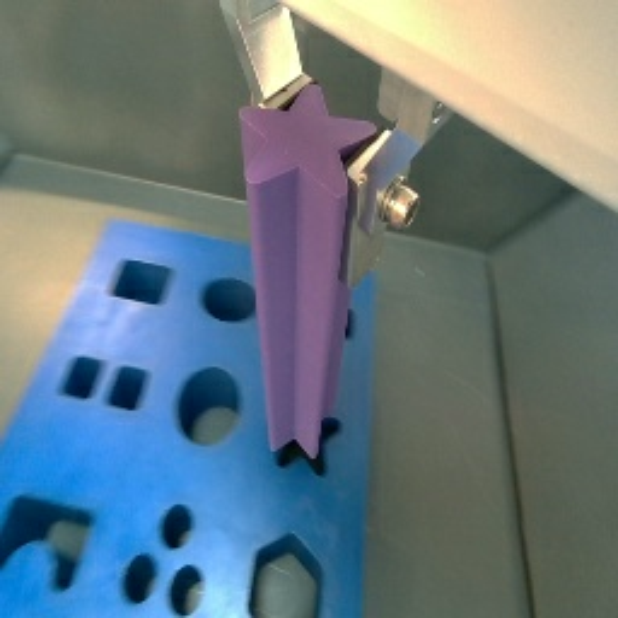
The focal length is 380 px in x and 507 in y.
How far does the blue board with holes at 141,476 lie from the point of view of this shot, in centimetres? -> Its depth is about 22.6 cm.
